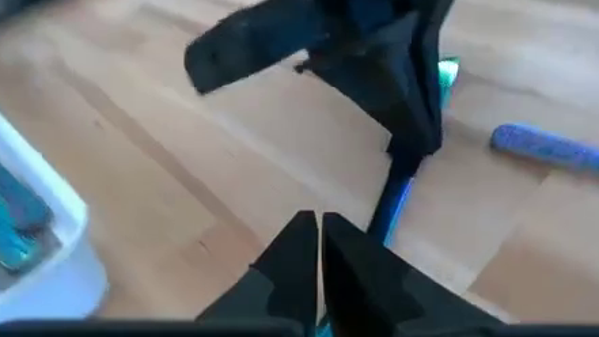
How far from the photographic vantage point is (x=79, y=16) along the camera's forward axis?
17.77 inches

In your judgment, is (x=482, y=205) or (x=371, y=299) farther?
(x=482, y=205)

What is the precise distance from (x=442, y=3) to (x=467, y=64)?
85mm

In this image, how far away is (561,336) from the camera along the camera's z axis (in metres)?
0.036

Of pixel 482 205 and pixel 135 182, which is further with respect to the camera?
pixel 135 182

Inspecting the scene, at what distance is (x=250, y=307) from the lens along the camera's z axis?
0.062m

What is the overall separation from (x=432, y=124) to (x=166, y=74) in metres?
0.209

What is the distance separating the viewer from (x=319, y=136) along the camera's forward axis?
10.11 inches

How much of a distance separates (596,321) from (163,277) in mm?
174

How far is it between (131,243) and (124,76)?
0.575 ft

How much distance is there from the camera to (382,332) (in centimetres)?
6.3

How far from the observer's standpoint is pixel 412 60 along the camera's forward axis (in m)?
0.213

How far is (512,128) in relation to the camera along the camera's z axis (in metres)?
0.235

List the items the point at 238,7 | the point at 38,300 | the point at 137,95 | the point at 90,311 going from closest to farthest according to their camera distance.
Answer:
the point at 38,300, the point at 90,311, the point at 137,95, the point at 238,7

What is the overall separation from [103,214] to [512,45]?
0.900 feet

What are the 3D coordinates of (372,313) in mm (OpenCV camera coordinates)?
(11, 21, 66)

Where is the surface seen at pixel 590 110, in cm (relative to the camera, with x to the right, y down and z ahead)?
(15.5, -3.1, 24.1)

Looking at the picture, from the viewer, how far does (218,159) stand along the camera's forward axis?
255mm

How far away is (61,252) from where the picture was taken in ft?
0.512

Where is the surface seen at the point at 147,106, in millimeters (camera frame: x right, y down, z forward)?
(-108, -44, 307)

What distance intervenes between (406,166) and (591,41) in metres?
0.161

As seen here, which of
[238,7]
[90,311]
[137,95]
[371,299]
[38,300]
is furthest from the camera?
[238,7]

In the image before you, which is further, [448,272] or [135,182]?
[135,182]
